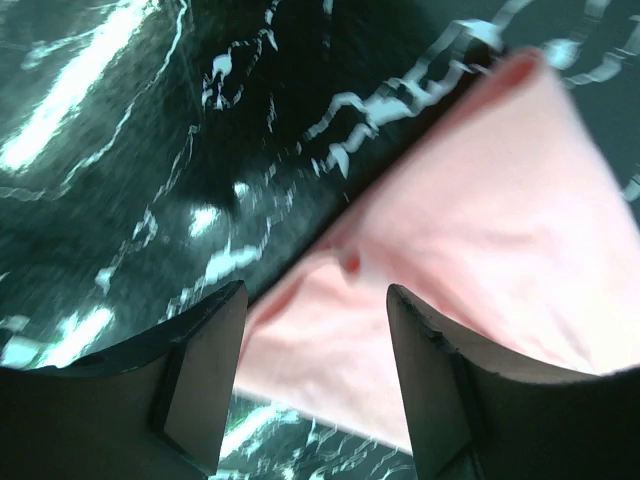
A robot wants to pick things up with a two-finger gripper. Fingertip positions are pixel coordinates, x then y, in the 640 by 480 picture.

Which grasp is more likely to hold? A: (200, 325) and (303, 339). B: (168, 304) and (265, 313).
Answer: A

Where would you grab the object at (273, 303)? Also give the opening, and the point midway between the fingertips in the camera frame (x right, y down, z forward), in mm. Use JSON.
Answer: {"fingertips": [[229, 322], [278, 332]], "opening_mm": 27, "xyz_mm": [-34, 44, 202]}

